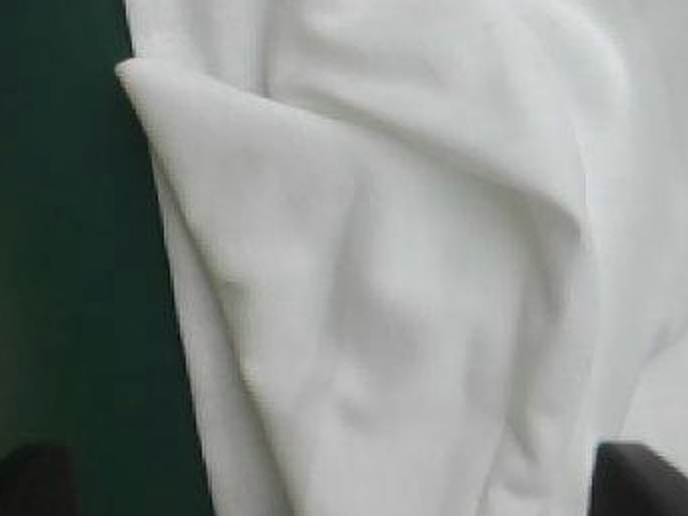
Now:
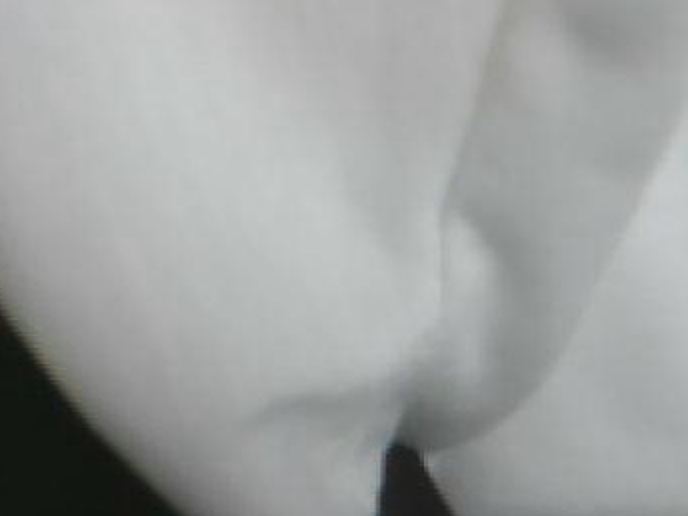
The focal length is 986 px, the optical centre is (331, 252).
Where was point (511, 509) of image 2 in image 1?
out of view
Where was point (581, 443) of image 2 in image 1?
out of view
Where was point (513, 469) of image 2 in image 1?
out of view
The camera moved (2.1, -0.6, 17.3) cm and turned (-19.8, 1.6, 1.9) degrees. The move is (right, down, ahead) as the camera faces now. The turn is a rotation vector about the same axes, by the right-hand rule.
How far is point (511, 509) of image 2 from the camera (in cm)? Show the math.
Match in image 1: out of view, so can't triangulate
Depth ≈ 11.0 cm
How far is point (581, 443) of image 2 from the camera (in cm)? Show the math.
Match in image 1: out of view, so can't triangulate
Depth ≈ 11.1 cm
